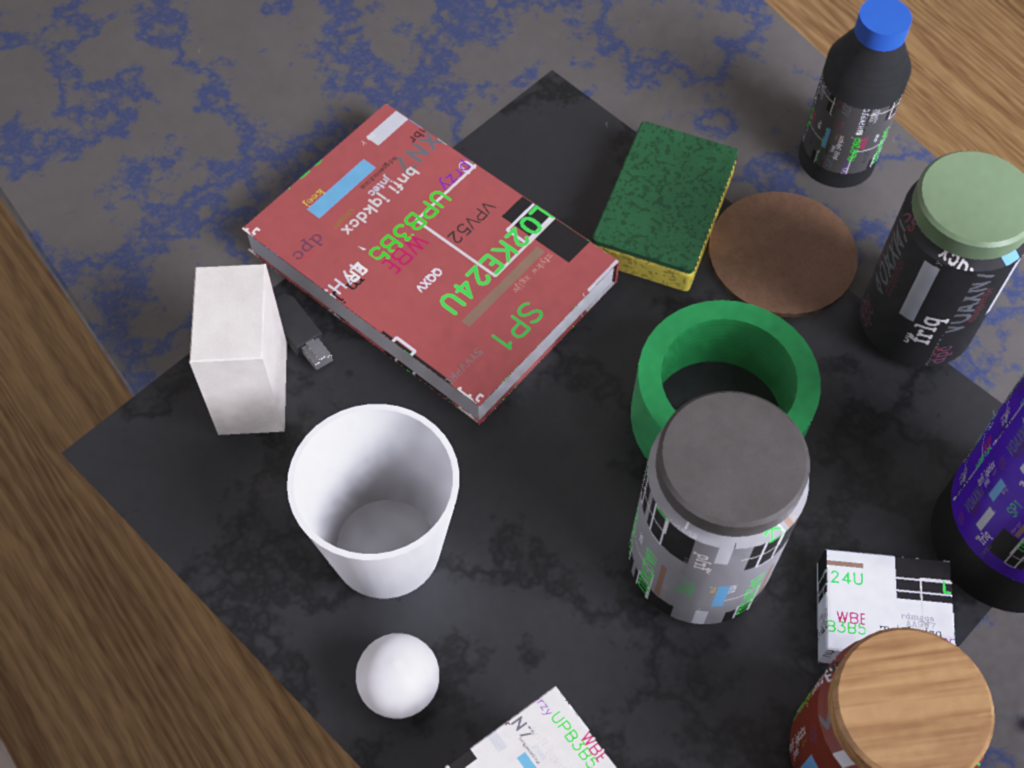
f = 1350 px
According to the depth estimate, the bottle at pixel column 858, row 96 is 802 mm from the camera.
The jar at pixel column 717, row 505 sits 621 mm from the camera.
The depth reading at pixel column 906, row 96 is 2073 mm.
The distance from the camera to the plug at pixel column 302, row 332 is 805 mm.
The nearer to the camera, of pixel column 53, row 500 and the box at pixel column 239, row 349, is the box at pixel column 239, row 349.
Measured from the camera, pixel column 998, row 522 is 676 mm away.
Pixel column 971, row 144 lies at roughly 2028 mm from the camera.
